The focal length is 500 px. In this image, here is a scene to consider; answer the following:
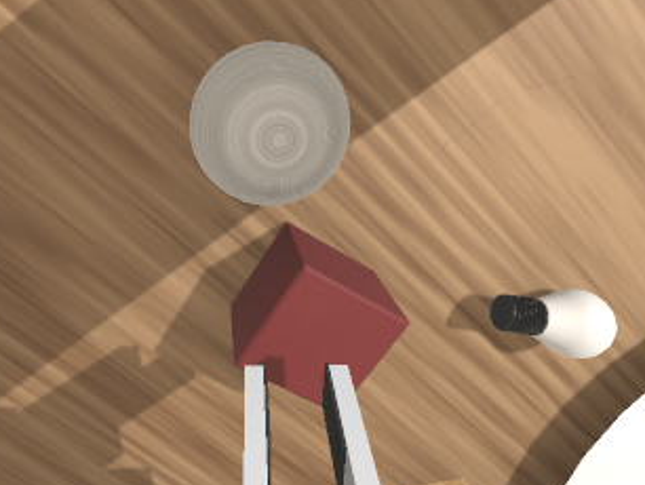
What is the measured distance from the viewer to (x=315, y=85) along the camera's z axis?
108mm

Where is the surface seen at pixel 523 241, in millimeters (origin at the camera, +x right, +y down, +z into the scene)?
(64, -1, 175)

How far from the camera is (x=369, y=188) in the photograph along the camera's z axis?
15.7cm

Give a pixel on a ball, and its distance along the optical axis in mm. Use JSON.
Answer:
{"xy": [270, 123], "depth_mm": 104}

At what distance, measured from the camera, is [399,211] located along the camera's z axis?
16.2cm

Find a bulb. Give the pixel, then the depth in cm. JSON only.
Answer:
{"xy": [559, 321], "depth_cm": 16.7}

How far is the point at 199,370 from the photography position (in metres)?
0.169

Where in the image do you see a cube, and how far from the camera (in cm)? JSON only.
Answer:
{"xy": [313, 315], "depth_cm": 13.0}

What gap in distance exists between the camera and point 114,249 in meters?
0.147

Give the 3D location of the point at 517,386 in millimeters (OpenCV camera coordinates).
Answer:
(69, 52, 198)

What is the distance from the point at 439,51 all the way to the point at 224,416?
0.139 metres

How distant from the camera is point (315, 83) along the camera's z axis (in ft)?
0.354

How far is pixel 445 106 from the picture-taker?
15.2cm

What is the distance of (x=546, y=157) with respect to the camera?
0.165 meters
